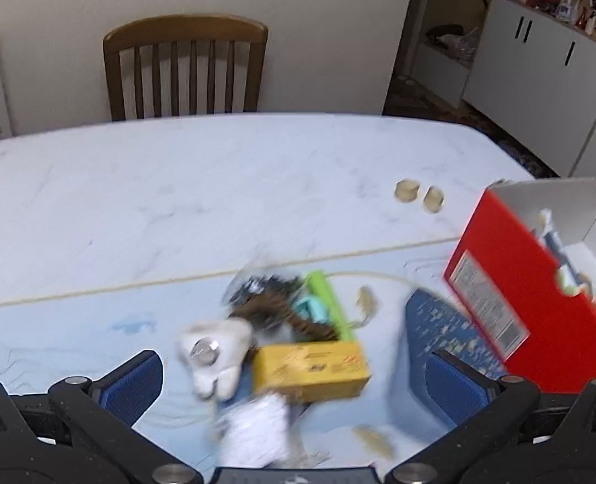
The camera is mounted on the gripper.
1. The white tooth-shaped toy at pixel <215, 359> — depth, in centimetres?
It's roughly 26.1 cm from the lens.
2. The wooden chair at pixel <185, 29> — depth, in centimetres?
It's roughly 96.6 cm from the lens.
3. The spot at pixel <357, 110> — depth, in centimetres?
It's roughly 144.5 cm from the lens.
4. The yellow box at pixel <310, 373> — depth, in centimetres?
It's roughly 25.6 cm from the lens.
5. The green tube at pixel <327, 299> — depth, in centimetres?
It's roughly 32.6 cm from the lens.
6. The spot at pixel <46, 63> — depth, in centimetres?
It's roughly 92.3 cm from the lens.
